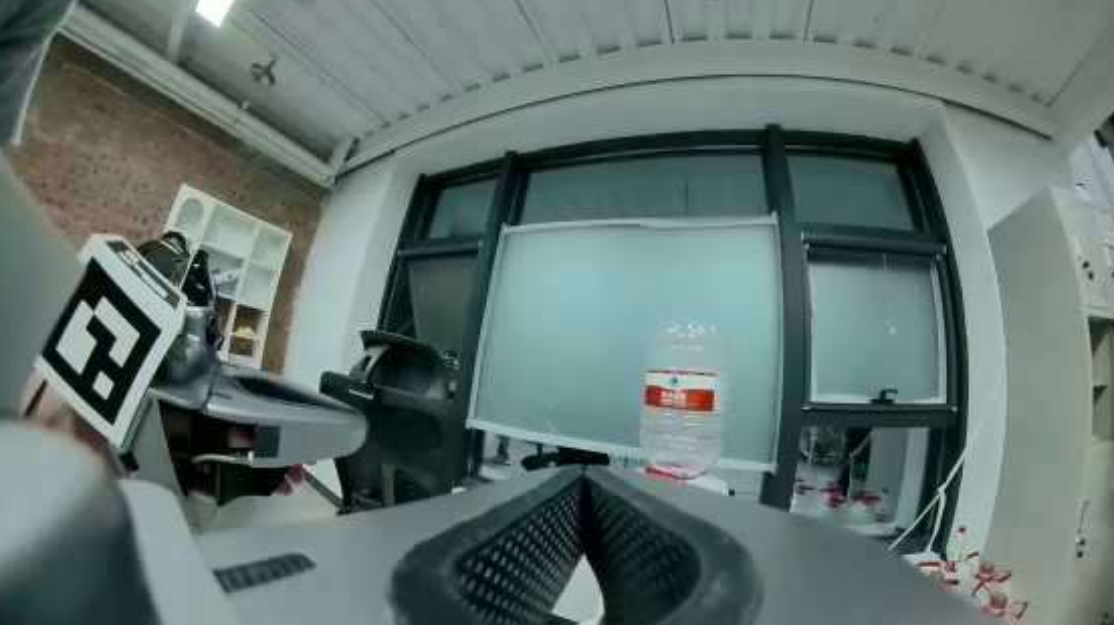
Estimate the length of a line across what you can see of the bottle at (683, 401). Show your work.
Real size ~ 21.0 cm
Endpoints: (644, 399), (724, 404)
Size in the image = sqrt((724 - 644)**2 + (404 - 399)**2) = 80 px
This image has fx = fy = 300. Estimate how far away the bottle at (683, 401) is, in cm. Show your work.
Distance from the camera = focal length * real size / size in the image = 300 * 21.0 / 80 = 78.8 cm
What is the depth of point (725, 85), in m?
1.236
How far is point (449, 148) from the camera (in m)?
1.868
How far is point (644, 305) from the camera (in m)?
1.471
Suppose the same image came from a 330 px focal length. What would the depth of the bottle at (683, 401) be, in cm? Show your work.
Distance from the camera = focal length * real size / size in the image = 330 * 21.0 / 80 = 86.6 cm
